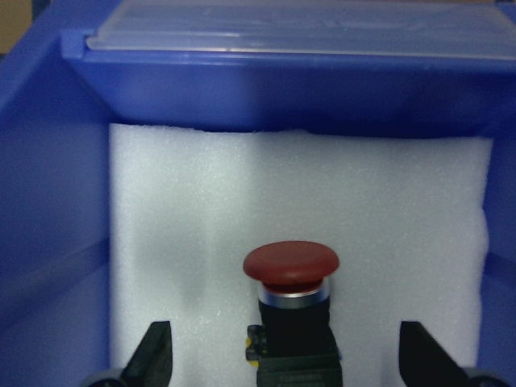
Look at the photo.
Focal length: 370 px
**Question:** wondering how long the red button is
A) 37 millimetres
B) 17 millimetres
**Answer:** A

**Question:** I'd like the distance from the camera to the red button.
A) 142 millimetres
B) 257 millimetres
**Answer:** A

